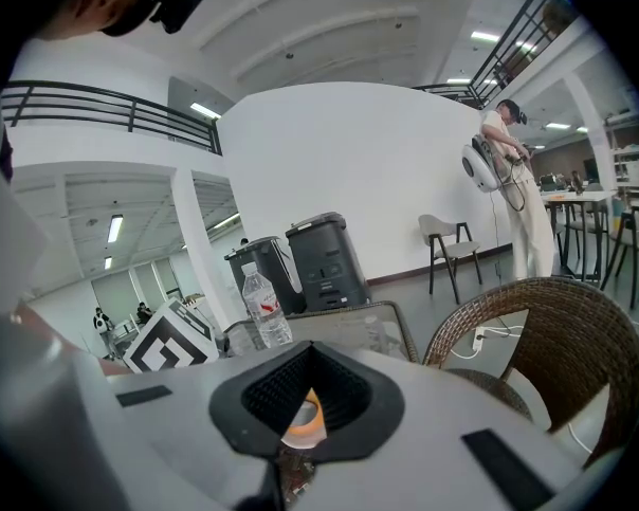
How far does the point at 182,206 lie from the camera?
4.839 ft

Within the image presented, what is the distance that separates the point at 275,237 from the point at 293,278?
1.821 ft

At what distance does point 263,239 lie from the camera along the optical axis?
1.694 m

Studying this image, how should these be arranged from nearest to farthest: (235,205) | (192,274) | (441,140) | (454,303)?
1. (454,303)
2. (441,140)
3. (235,205)
4. (192,274)

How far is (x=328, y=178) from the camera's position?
6.091 ft

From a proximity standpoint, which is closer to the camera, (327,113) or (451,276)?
(451,276)

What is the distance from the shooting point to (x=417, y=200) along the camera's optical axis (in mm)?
1674

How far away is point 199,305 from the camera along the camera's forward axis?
9.992ft

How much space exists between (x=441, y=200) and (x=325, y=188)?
1418mm

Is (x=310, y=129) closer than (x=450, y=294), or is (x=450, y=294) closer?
(x=450, y=294)

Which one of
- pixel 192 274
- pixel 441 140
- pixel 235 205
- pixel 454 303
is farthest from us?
pixel 192 274

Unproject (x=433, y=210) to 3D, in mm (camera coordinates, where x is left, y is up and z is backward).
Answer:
(-1348, 546, -1647)

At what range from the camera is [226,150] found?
82.72 inches

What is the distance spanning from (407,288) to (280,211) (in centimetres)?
185.1

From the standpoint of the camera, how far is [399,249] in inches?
72.62

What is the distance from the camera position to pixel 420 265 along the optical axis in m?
1.815

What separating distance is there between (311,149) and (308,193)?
56.2 centimetres

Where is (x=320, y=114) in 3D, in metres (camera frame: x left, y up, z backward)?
(-0.017, 1.796, -1.672)

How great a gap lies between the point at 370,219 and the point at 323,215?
73.3cm

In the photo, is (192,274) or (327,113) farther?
(192,274)

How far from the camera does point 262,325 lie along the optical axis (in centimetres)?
32.0

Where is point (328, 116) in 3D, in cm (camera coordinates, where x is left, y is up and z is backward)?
(-12.2, 174.3, -165.9)

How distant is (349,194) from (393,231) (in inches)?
26.85
